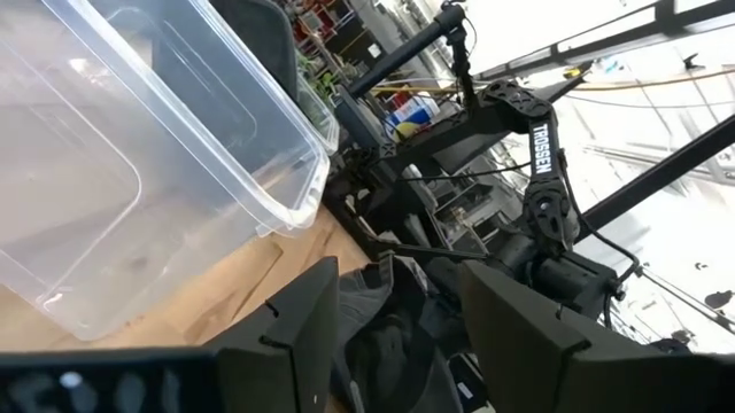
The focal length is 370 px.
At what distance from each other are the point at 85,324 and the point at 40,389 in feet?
0.765

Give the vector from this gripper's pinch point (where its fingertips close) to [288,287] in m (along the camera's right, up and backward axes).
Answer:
(-0.028, 0.002, 0.027)

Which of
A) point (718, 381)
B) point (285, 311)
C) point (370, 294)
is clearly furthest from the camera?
point (370, 294)

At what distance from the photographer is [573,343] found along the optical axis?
61 mm

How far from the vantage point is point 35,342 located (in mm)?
193

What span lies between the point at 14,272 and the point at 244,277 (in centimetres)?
19.1

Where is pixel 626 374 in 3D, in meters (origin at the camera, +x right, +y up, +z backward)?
(0.034, -0.022, -0.048)

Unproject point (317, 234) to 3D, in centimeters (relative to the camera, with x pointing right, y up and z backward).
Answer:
(-8.9, -4.1, -62.2)

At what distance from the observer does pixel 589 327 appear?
0.067 meters

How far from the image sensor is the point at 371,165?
28.04 inches

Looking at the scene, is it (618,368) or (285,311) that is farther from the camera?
(285,311)

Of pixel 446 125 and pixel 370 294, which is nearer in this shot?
pixel 370 294

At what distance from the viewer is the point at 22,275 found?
0.202m

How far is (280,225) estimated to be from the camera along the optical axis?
7.12 inches

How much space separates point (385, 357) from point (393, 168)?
1.300 feet

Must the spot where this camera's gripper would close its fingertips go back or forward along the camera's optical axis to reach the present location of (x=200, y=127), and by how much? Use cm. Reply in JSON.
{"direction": "forward", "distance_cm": 5.8}

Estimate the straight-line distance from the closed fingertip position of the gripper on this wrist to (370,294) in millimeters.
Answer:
339

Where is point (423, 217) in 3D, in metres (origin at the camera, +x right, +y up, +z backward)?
(0.174, -0.025, -1.237)

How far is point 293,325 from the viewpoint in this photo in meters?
0.066

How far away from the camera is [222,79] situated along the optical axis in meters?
0.345

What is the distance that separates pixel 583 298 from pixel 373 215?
32.18 inches

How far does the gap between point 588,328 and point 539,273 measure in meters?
0.397

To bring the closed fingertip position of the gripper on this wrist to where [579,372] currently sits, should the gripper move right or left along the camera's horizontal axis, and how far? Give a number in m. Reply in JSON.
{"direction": "right", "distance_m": 0.022}

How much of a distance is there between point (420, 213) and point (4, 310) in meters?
1.090

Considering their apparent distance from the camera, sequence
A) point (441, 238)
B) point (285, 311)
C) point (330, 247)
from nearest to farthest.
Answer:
point (285, 311), point (330, 247), point (441, 238)

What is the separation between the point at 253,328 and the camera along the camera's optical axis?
0.064 m

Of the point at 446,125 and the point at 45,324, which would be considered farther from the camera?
the point at 446,125
